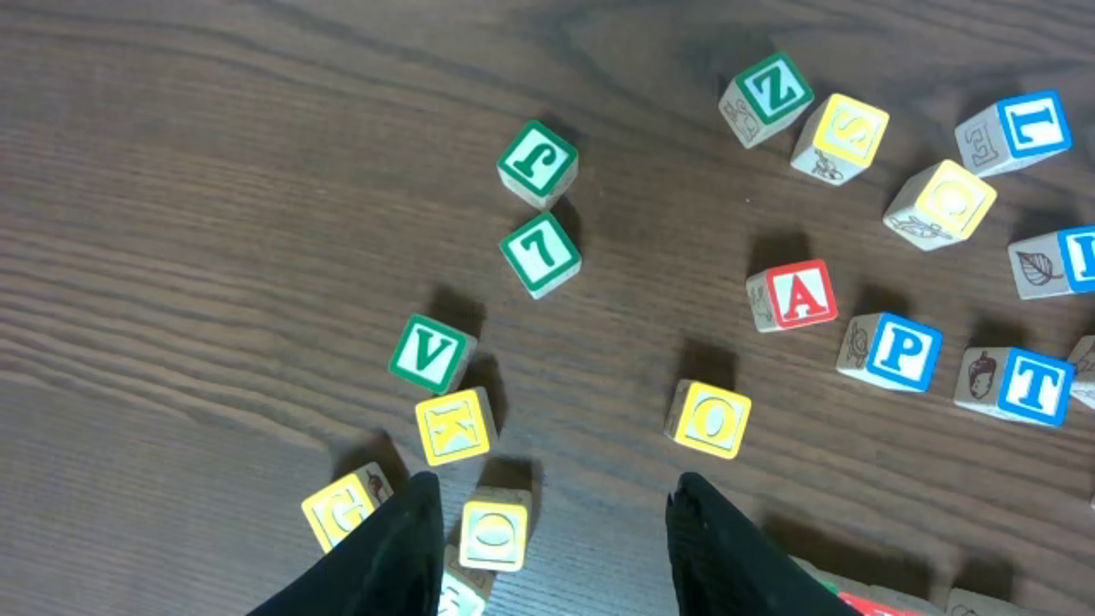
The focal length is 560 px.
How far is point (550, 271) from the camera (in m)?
0.266
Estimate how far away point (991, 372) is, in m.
0.262
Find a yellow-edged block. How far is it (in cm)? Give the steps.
Pixel: (457, 430)
Edges: (422, 435), (491, 417)
Span in the image = √((491 - 422)² + (435 - 417)²) = 71 px
Physical span ≈ 3.3 cm
Distance from the camera = focal length × physical span / span in the image = 560 × 3.3 / 71 = 26.0 cm
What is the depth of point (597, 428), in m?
0.288
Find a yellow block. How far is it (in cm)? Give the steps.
Pixel: (852, 122)
Edges: (822, 118), (881, 142)
Span in the image = √((881 - 822)² + (142 - 118)²) = 64 px
Physical span ≈ 3.0 cm
Distance from the camera = focal length × physical span / span in the image = 560 × 3.0 / 64 = 26.2 cm
